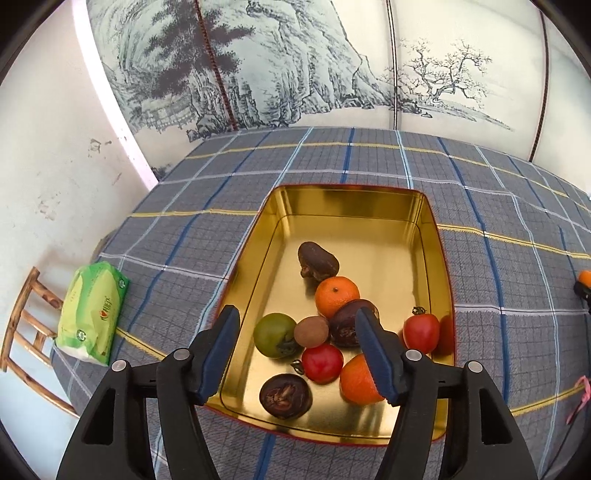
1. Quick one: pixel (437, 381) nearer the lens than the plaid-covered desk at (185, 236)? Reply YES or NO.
YES.
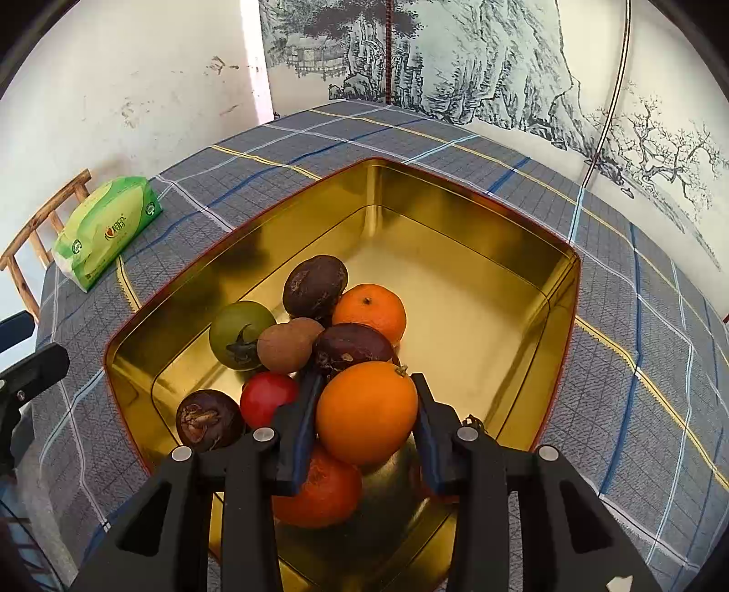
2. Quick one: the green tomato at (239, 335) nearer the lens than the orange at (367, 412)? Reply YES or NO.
NO.
